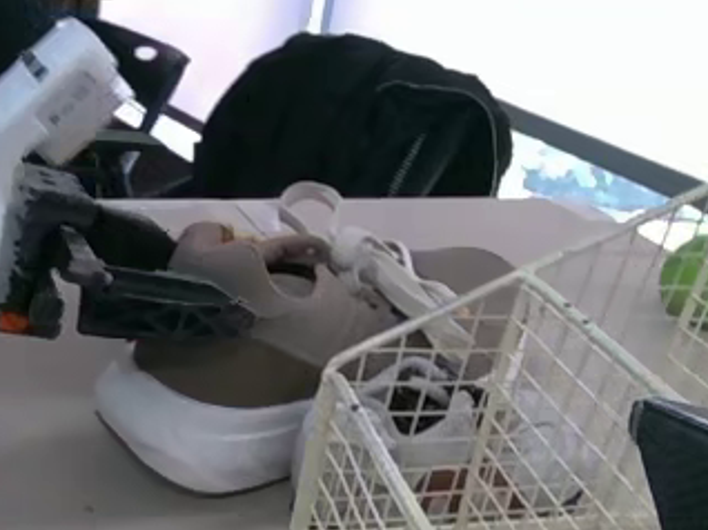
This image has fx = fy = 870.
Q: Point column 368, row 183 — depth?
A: It's roughly 98.2 centimeters from the lens.
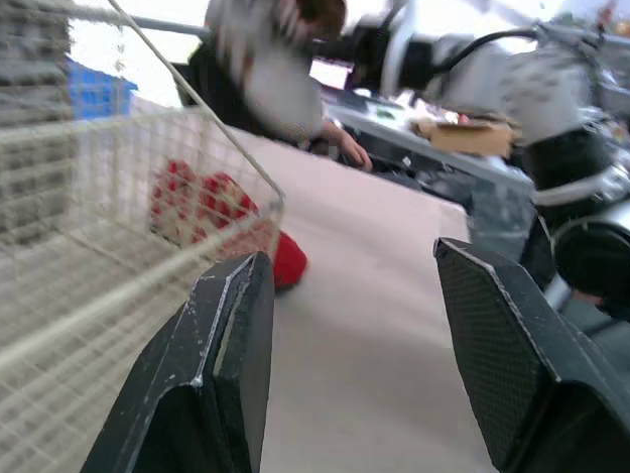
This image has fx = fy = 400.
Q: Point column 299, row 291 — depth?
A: It's roughly 35.8 centimeters from the lens.
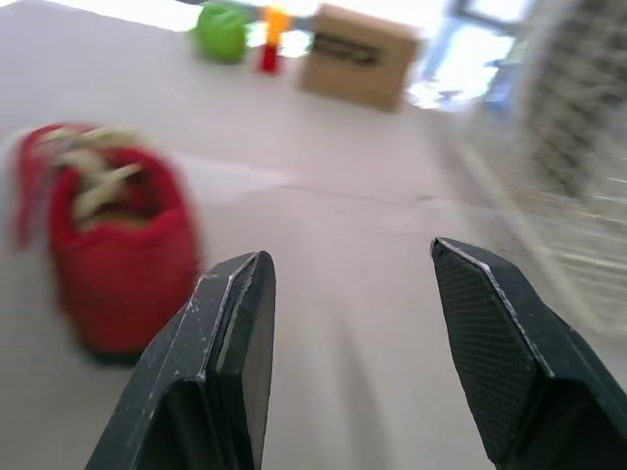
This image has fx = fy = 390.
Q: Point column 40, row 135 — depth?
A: It's roughly 17.0 centimeters from the lens.
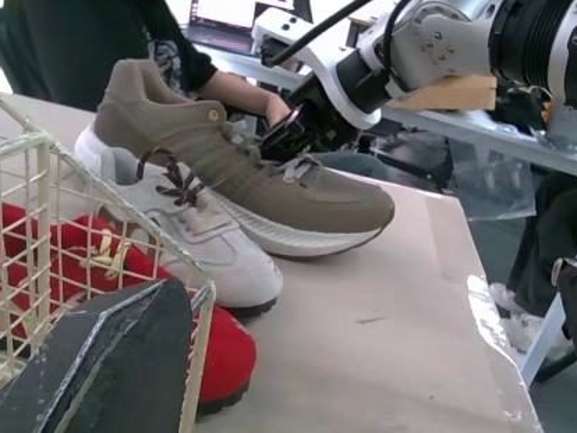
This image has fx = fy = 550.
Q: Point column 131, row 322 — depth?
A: It's roughly 7.4 centimeters from the lens.
